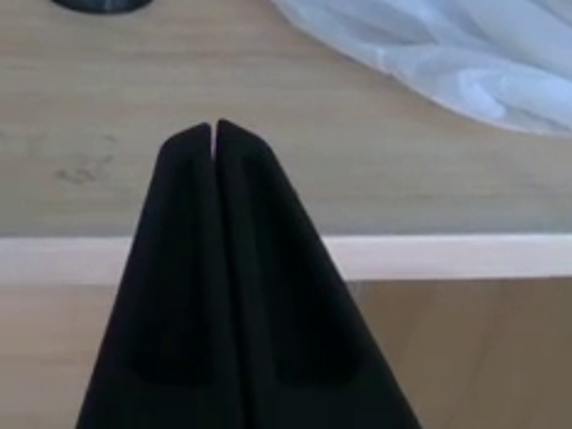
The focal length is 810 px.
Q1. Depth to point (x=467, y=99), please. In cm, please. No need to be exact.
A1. 30 cm.

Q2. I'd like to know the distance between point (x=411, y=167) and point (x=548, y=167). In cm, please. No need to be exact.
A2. 5 cm.

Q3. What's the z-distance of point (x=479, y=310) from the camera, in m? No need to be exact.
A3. 0.61 m.

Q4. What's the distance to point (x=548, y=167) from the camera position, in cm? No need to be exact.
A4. 29 cm.

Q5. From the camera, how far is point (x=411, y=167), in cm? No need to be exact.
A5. 28 cm.

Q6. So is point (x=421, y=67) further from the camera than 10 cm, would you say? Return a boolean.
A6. True

